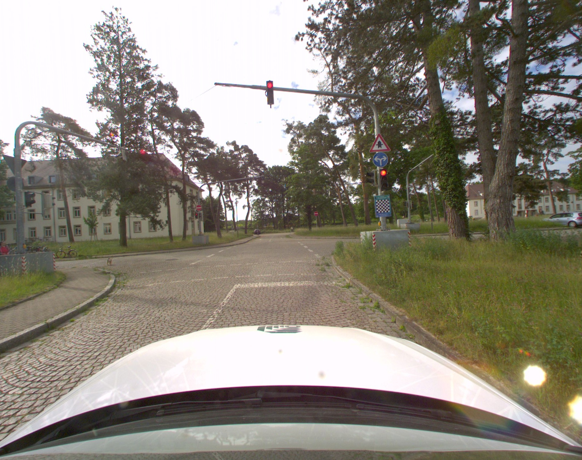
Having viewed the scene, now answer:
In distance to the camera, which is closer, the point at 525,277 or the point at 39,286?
the point at 525,277

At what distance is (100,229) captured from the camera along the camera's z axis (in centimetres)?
4896

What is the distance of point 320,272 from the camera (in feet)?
29.0

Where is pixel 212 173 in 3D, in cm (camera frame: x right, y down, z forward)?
(-913, -645, 2986)

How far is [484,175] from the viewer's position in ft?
35.6

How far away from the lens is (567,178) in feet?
226

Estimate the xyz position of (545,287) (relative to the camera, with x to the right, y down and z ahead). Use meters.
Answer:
(3.84, 0.86, 4.28)

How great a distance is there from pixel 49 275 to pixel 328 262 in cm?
1058

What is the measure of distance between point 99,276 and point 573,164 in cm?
11515

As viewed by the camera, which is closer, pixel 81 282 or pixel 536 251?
pixel 536 251

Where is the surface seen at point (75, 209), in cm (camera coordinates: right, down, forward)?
(-4299, -412, 5006)

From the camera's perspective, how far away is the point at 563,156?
6956 centimetres

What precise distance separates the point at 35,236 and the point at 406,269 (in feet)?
220

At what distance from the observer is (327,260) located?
33.8 ft

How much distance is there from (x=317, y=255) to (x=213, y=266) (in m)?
5.19

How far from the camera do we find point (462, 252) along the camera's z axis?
882 cm

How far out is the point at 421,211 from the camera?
243 ft

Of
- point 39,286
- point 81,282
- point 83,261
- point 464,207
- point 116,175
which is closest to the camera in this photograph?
point 39,286

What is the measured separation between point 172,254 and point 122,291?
11122 mm

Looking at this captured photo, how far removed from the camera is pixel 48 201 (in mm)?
10834

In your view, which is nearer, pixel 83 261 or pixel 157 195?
pixel 83 261

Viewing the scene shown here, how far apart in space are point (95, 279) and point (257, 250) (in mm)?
9993

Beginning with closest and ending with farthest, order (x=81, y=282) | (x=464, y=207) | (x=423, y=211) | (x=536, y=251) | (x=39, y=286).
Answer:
(x=536, y=251), (x=39, y=286), (x=81, y=282), (x=464, y=207), (x=423, y=211)
